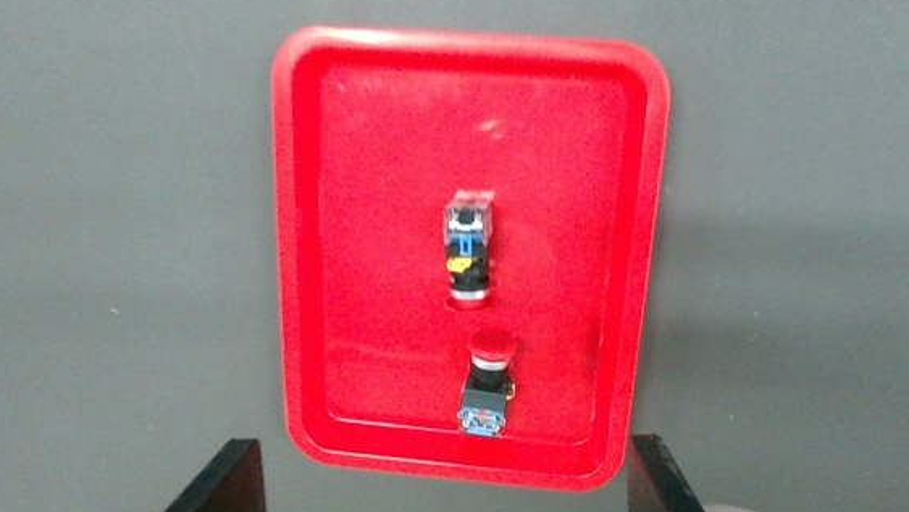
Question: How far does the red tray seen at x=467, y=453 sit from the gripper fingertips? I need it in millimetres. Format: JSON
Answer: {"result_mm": 348}

